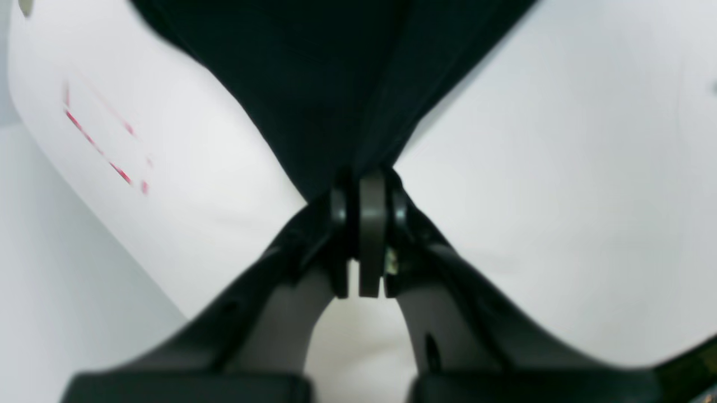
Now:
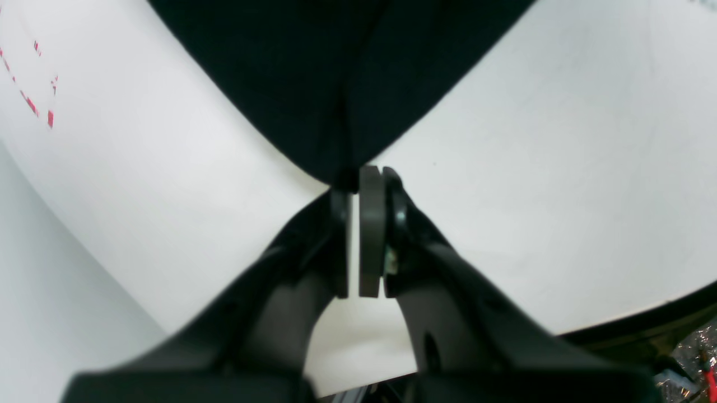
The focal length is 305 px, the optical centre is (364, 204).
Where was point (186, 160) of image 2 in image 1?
[258, 219]
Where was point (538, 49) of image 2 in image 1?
[574, 132]
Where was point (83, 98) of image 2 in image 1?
[169, 169]
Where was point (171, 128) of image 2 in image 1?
[246, 193]
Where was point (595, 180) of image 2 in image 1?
[638, 237]
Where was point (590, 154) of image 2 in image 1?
[631, 215]
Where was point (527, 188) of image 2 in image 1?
[575, 244]
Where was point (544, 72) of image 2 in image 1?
[581, 150]
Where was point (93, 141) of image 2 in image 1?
[175, 203]
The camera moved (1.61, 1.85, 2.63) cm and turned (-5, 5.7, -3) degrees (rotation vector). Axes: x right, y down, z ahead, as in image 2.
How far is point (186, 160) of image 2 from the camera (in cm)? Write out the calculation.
In image 1: (258, 219)
Lens distortion: small
Without the rotation = (258, 219) rotated by (5, -5.7, 3) degrees = (223, 186)
Disparity in x = 223 − 186 = 37 px
Pixels from centre = 223 − 364 = -141 px
Depth = (focal length × move right − pixels from centre × move ahead) / disparity = (305 × 1.61 − (-141) × 2.63) / 37 = (491.05 − (-370.83)) / 37 = 861.88 / 37 = 23.3 cm
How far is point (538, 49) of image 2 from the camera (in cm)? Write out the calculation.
In image 1: (574, 132)
Lens distortion: small
Without the rotation = (574, 132) rotated by (5, -5.7, 3) degrees = (540, 119)
Disparity in y = 119 − 49 = 70 px
Pixels from centre = 119 − 204 = -85 px
Depth = (focal length × move down − pixels from centre × move ahead) / disparity = (305 × 1.85 − (-85) × 2.63) / 70 = (564.25 − (-223.55)) / 70 = 787.8 / 70 = 11.3 cm
